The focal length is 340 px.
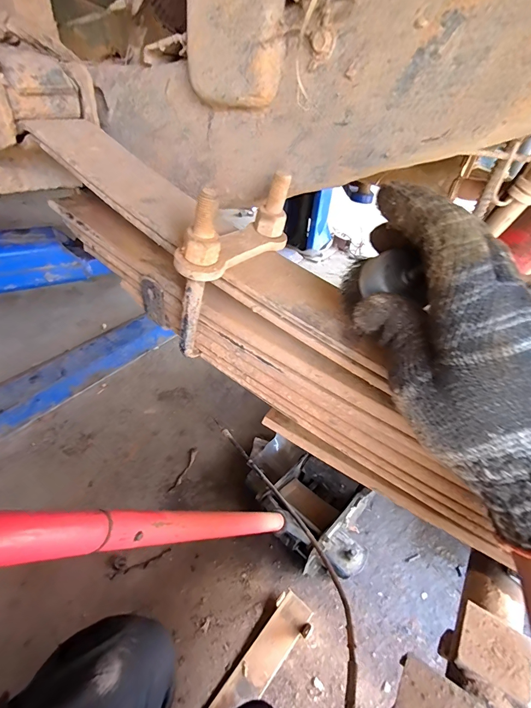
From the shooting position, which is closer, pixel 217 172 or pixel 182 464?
pixel 217 172

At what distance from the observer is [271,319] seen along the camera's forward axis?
25.0 cm

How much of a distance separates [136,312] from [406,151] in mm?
1529

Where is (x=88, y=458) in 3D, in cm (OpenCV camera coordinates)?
(-51.5, 30.3, 99.9)

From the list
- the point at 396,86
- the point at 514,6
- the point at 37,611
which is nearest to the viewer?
the point at 514,6

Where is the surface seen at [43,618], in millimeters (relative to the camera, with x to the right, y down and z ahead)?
(-450, 537, 695)

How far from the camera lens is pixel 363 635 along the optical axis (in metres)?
0.737

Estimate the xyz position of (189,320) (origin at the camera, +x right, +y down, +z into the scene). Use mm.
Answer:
(-61, -27, 277)

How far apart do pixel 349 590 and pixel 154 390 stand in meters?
0.850

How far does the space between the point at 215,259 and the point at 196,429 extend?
953mm

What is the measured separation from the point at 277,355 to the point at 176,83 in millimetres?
265

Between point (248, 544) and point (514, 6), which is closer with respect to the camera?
point (514, 6)

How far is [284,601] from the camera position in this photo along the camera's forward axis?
74.6 centimetres

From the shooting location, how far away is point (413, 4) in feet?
0.651

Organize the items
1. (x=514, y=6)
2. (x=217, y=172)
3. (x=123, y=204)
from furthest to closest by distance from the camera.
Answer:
(x=217, y=172) > (x=123, y=204) > (x=514, y=6)

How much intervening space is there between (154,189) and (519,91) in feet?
0.847

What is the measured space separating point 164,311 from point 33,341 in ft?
4.379

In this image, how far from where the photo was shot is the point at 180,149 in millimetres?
340

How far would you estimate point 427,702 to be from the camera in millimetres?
395

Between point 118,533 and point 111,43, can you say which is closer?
point 118,533

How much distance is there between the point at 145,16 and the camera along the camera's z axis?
1.264ft

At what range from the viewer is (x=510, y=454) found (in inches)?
5.59

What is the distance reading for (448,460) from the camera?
0.529ft
